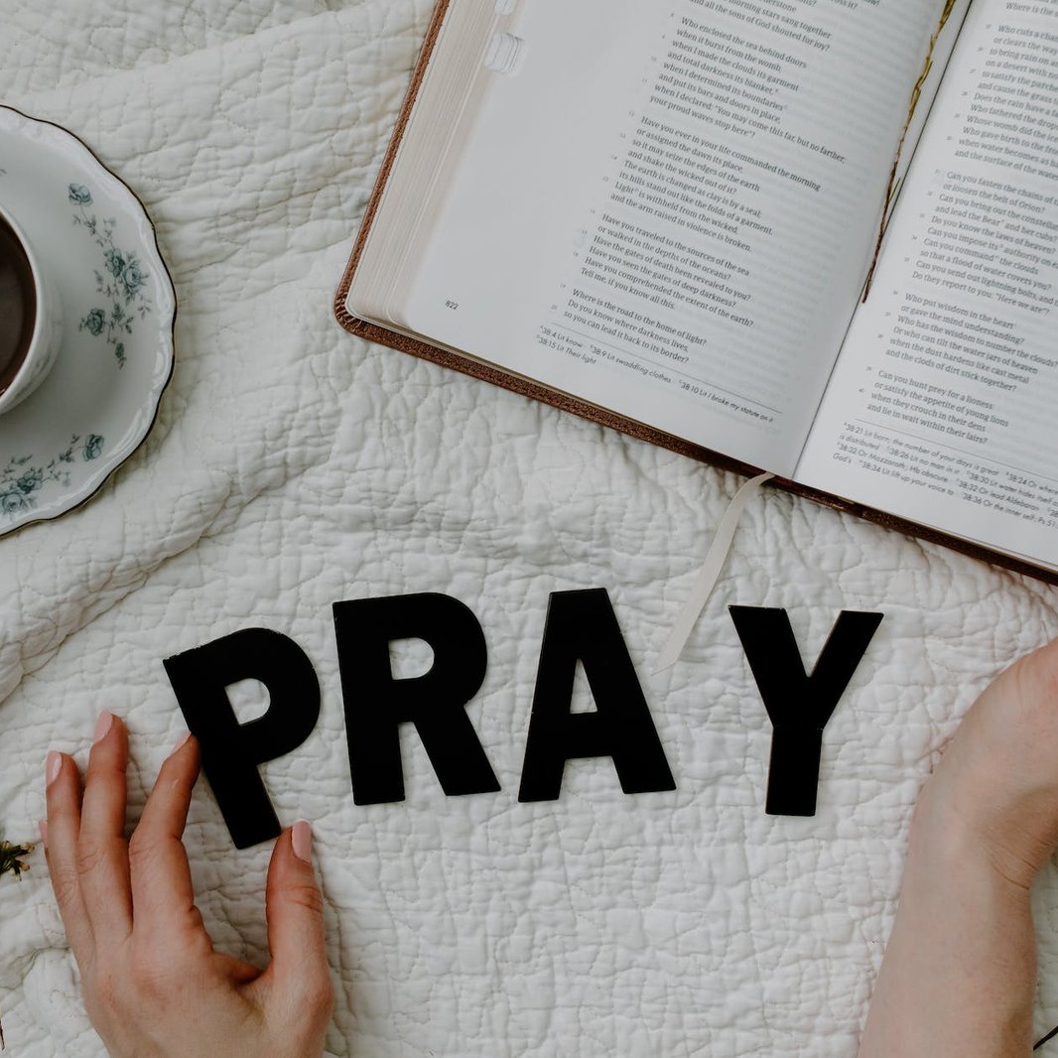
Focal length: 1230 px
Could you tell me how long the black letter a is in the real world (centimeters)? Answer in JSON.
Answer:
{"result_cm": 7.5}
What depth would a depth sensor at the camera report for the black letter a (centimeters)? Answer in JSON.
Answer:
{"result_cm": 44.9}
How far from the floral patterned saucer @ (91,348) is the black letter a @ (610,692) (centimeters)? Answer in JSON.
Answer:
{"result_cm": 21.8}
